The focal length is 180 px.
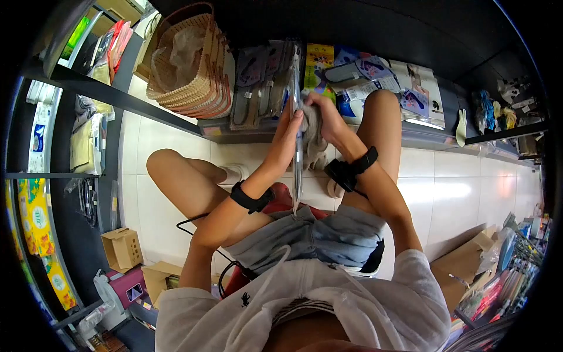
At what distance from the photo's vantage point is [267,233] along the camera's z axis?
377mm

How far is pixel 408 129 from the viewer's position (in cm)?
54.7

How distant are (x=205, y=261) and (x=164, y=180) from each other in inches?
7.52

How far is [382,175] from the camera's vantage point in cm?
29.1

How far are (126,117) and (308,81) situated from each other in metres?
1.259

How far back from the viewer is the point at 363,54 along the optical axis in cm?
50.1

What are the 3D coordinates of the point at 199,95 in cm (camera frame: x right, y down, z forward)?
(-20.3, -19.1, 38.7)

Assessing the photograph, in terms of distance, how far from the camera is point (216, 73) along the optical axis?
394 mm

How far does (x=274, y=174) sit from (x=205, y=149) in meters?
0.708

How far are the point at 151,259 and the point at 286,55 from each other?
1.353 m

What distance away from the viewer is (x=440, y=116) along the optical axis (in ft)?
1.570

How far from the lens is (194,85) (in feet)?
1.115

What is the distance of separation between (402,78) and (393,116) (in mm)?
363

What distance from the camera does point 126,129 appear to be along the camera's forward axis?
0.895m

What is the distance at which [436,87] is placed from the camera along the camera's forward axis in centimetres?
47.4

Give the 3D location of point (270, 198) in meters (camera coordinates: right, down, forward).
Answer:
(-0.021, 0.051, 0.360)

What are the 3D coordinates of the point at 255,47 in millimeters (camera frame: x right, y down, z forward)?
(-89, -449, 530)
